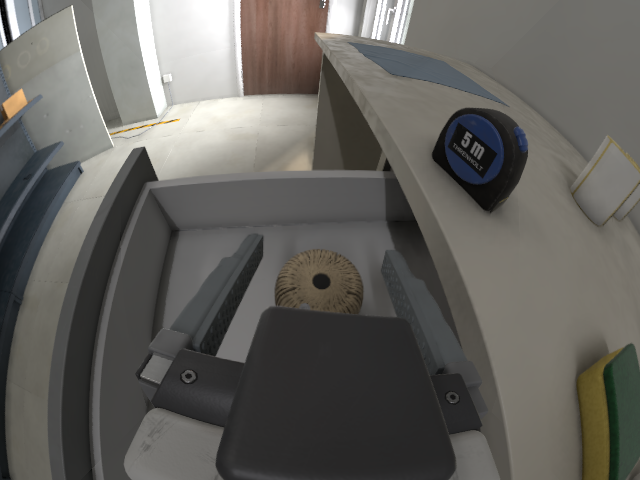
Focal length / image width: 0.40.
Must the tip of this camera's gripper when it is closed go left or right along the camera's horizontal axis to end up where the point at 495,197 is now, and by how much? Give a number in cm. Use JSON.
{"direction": "right", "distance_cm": 12.6}

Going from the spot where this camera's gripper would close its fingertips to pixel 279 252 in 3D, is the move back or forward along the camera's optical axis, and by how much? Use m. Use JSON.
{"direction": "forward", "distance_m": 0.122}

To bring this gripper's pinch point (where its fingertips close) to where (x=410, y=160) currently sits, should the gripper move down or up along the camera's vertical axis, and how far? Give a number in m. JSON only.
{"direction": "up", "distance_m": 0.075}

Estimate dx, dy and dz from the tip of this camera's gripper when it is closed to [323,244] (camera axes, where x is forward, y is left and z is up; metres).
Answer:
(0.134, -0.002, 0.004)

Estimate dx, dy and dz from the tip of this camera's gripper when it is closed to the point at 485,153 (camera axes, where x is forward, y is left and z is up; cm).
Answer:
(-2.3, -11.4, 7.0)

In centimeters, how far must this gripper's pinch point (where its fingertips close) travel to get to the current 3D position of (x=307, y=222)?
15.2

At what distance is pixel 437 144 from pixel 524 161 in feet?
0.245

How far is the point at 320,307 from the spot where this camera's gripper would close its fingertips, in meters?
0.042

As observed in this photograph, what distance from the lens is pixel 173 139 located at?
1714 millimetres

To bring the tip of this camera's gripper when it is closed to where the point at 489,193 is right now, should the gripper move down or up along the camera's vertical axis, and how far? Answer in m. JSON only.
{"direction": "up", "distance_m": 0.043}

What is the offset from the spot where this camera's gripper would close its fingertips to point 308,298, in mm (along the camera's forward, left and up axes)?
(16, 11, -34)

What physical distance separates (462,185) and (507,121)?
65mm

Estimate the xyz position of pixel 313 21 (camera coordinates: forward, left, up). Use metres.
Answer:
(1.690, 0.058, 1.964)

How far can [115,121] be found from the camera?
196.3 cm

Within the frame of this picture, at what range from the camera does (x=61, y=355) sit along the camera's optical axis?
96 mm

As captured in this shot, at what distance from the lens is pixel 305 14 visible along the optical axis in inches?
63.98

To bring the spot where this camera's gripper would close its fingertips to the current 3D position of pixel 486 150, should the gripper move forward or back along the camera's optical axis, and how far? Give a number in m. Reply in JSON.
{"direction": "back", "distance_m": 0.025}

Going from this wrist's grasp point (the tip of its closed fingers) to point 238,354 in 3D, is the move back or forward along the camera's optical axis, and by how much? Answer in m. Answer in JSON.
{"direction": "forward", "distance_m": 0.049}

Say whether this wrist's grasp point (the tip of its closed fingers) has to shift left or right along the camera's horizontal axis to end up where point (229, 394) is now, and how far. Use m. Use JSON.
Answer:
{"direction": "left", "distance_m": 0.023}

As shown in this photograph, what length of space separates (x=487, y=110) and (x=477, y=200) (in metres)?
0.070
